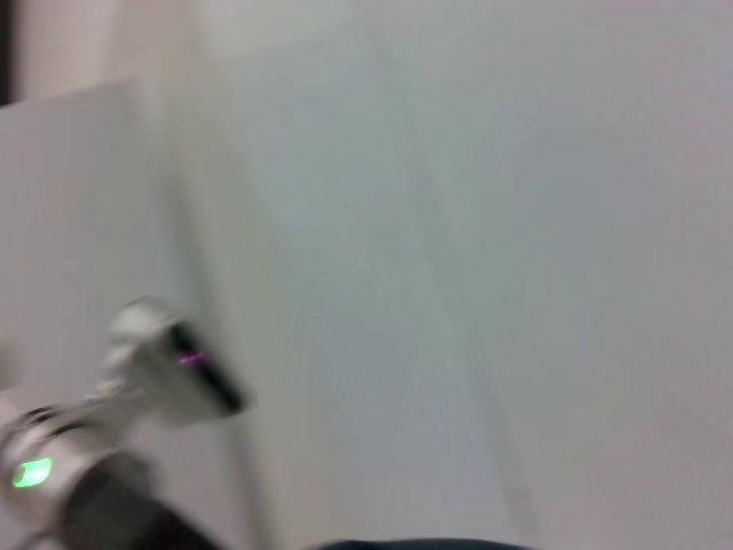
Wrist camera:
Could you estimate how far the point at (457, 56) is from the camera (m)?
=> 0.507 meters.
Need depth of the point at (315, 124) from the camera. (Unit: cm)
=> 67.8 centimeters.
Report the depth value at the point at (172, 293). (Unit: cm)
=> 108.0 centimeters.
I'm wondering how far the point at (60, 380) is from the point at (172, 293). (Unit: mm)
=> 201 millimeters.
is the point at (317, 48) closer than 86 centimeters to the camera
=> Yes.
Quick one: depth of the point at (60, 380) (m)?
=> 1.025 meters.
